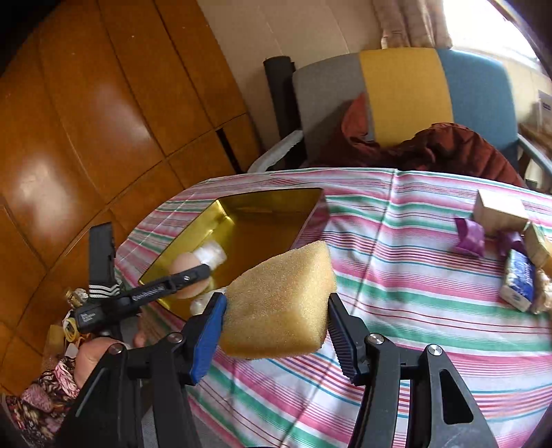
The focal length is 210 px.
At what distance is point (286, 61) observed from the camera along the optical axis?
2.871 feet

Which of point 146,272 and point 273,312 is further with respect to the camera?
point 146,272

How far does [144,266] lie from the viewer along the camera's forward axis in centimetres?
47.7

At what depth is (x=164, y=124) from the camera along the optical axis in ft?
2.768

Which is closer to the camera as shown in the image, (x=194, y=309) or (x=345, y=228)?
(x=194, y=309)

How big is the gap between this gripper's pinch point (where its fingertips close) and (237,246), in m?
0.270

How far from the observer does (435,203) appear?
0.284 m

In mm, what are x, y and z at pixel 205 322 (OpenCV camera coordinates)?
(-31, 36, 86)

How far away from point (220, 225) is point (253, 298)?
40.5cm

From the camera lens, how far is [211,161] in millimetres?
1133

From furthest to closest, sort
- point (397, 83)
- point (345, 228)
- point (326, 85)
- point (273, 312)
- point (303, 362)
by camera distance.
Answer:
point (326, 85), point (397, 83), point (345, 228), point (303, 362), point (273, 312)

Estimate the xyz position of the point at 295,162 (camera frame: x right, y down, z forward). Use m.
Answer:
(0.121, -0.442, 1.138)

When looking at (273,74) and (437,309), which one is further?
(273,74)

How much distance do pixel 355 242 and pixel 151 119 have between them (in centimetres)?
104.9

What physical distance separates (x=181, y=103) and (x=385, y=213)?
3.725 ft

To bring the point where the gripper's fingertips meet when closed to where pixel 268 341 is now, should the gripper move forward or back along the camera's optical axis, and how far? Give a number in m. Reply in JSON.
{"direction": "back", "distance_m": 0.040}

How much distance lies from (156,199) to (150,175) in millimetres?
118

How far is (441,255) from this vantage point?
0.215 meters

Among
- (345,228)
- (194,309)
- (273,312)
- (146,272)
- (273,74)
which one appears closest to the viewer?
(273,312)

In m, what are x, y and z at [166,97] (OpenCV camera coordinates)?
(-0.559, -0.743, 0.806)

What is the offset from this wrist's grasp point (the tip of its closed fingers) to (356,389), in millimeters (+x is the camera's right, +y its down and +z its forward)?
(76, 103, 21)

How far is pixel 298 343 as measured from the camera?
85 millimetres

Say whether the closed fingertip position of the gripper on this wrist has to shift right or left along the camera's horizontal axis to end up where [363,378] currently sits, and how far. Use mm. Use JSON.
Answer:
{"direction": "right", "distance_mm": 30}

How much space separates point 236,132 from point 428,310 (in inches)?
54.18

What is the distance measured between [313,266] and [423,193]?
0.344 metres

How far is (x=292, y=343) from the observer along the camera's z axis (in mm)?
86

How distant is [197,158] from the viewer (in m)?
1.051
